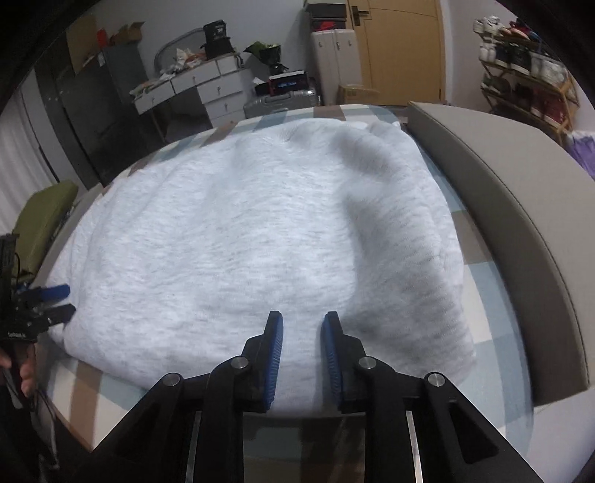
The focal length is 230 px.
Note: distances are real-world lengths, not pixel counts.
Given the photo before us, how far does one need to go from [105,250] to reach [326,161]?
0.218 metres

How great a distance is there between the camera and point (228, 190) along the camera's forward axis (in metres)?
0.180

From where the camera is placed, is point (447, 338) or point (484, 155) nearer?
point (447, 338)

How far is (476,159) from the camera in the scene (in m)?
0.155

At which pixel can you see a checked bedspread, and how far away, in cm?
(480, 260), 14.0 cm

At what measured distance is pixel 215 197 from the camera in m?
0.180

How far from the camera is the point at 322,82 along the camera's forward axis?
114.6cm

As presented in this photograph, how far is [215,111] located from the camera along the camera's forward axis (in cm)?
137.3

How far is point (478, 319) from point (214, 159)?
278 mm

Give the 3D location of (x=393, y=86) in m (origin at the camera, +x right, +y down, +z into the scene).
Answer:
(0.810, -1.511, 1.521)

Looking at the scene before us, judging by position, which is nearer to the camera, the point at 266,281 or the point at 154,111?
the point at 266,281

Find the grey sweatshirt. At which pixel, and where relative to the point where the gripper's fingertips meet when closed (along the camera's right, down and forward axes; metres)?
[242,238], offset (-0.040, -0.048, 0.016)

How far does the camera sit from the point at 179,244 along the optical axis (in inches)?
6.19

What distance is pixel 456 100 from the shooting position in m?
1.433

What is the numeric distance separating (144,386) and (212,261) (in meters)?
0.097

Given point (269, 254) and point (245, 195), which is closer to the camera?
point (269, 254)

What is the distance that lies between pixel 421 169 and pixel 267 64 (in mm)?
1847

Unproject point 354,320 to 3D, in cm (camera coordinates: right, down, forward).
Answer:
(2.5, 3.2, 10.9)

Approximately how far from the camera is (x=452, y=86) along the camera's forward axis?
4.542 feet
